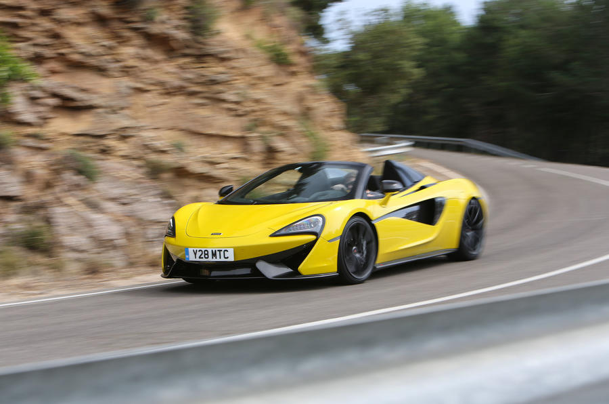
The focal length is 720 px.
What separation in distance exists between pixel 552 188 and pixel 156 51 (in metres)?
10.3

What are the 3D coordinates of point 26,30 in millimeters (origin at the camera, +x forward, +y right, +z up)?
(11812, -4561, 2799)

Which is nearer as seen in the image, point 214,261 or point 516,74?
point 214,261

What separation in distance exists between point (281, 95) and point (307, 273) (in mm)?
8988

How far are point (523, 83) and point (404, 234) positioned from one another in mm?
41851

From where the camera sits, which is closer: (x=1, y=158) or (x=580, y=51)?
(x=1, y=158)

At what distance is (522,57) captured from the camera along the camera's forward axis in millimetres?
46844

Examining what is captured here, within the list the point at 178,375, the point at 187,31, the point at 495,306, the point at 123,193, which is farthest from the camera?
the point at 187,31

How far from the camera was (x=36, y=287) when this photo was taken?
8047mm

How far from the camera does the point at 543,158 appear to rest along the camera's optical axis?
4747 centimetres

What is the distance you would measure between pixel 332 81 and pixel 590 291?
2622 cm

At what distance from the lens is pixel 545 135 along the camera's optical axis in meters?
46.6

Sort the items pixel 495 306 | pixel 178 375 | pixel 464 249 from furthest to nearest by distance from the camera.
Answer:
pixel 464 249
pixel 495 306
pixel 178 375

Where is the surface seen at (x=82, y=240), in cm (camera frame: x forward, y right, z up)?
(945, -291, -51)

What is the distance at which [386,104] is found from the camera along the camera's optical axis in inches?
1218

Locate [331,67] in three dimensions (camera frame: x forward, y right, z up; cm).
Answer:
(2661, 99, 496)

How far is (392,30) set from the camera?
2930 cm

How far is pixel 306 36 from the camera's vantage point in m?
19.7

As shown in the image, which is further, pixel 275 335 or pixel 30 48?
pixel 30 48

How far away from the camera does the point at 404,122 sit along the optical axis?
64.1 m

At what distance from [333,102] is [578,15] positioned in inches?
1153

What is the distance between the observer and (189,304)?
627cm

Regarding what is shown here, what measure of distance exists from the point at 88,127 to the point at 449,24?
60.6 meters
